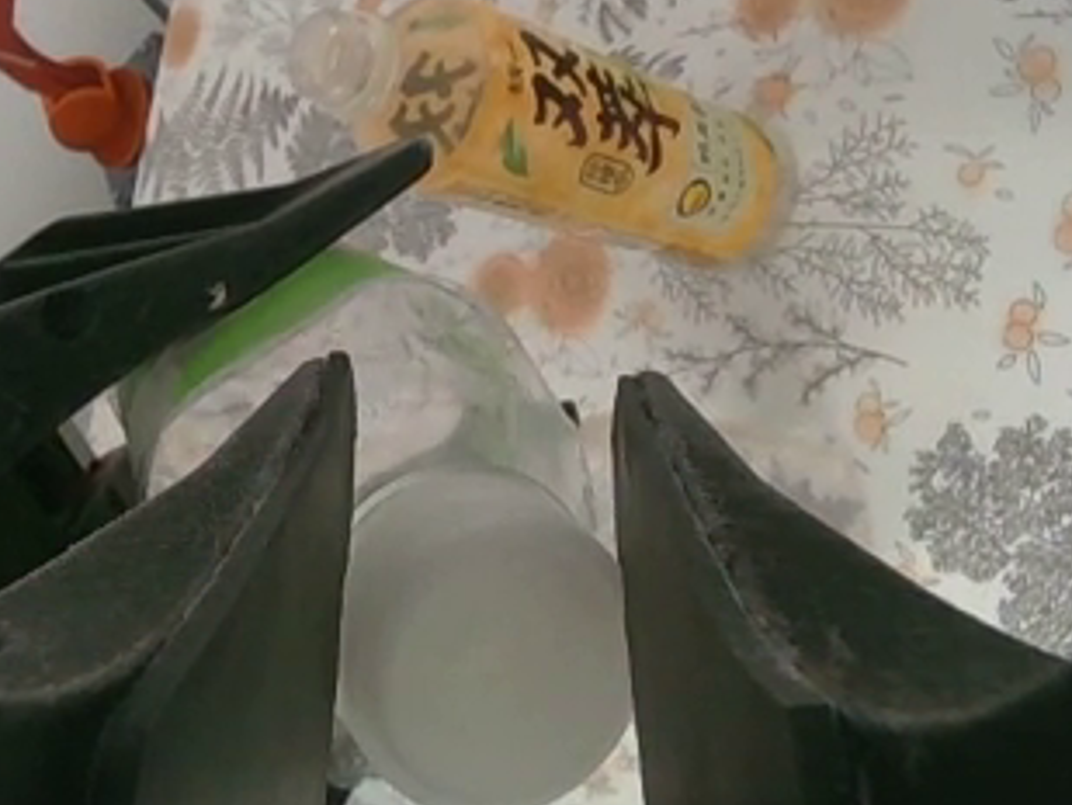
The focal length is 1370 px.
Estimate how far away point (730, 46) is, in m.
0.55
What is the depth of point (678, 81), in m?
0.56
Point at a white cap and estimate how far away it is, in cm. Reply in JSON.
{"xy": [480, 640], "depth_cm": 13.7}
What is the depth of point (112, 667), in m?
0.07
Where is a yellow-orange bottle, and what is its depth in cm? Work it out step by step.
Position in the image: (556, 133)
Edge pixels: (506, 205), (575, 46)
Apparent size = √((575 − 506)² + (205 − 46)²) = 173 px
True size ≈ 5.4 cm
Distance = focal length × true size ÷ apparent size = 1370 × 5.4 ÷ 173 = 42.8 cm
